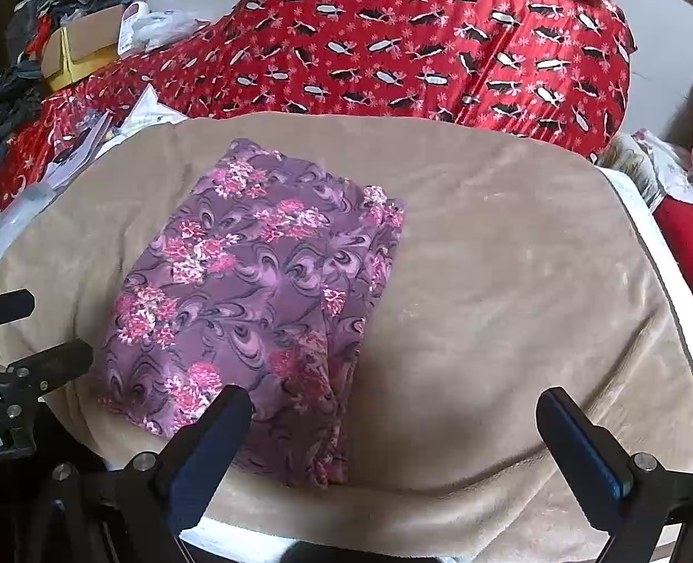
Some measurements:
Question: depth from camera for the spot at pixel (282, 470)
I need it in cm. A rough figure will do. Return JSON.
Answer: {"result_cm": 17}

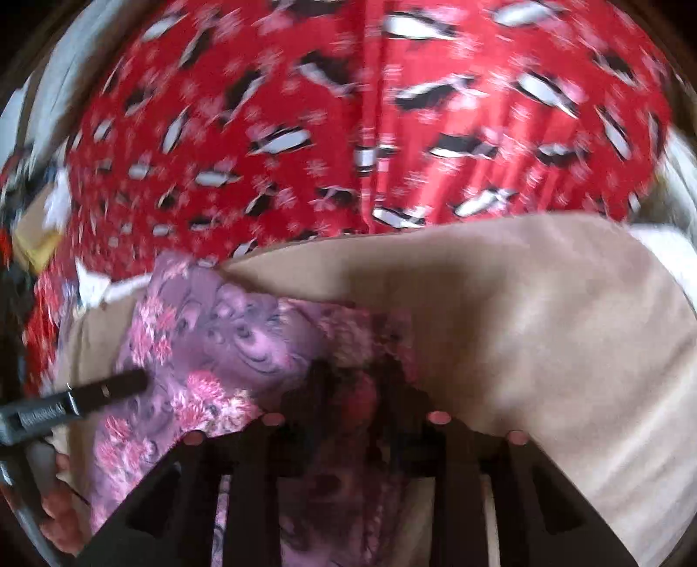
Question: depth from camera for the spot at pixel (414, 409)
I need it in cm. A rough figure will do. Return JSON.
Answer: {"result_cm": 8}

